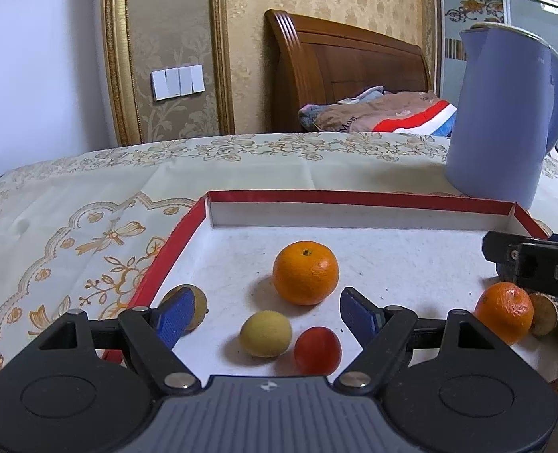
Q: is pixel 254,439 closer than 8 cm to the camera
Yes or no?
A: Yes.
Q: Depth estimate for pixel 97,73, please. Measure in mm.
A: 658 mm.
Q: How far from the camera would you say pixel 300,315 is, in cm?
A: 18.4 cm.
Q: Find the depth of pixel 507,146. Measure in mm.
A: 271 mm.
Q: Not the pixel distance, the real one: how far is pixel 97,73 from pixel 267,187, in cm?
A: 71.2 cm.
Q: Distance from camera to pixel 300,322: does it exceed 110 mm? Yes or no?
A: Yes.
